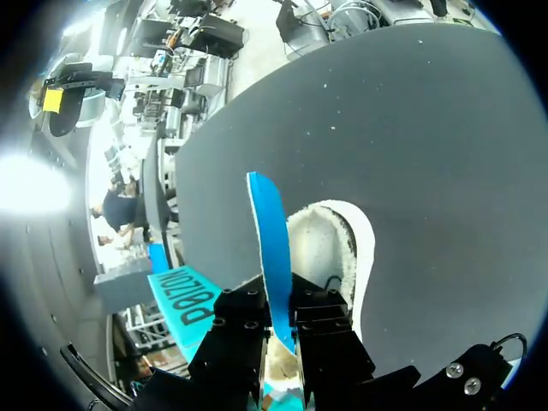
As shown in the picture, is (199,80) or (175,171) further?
(199,80)

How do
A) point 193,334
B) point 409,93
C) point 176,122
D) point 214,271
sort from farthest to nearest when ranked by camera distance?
point 176,122 > point 214,271 > point 193,334 > point 409,93

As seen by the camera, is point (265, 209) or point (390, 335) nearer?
point (265, 209)

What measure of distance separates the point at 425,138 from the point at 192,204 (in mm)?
489

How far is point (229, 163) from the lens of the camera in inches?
11.48

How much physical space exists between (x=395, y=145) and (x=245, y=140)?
0.21 meters

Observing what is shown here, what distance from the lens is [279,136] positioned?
211mm

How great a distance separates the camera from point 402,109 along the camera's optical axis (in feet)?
0.36

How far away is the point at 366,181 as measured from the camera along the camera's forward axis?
0.15 m

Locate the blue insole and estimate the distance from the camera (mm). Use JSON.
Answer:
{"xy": [267, 241], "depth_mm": 85}

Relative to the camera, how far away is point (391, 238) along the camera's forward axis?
5.40 inches

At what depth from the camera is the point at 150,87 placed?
4.100 ft

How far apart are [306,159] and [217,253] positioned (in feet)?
0.94

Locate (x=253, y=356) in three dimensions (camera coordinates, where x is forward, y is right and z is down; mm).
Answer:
(51, -10, 55)

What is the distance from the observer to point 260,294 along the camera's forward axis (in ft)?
0.28

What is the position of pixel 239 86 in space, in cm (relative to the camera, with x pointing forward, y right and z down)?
(145.4, -40.0, -123.6)

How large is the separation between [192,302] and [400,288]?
0.37 metres

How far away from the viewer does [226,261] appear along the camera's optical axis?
13.53 inches
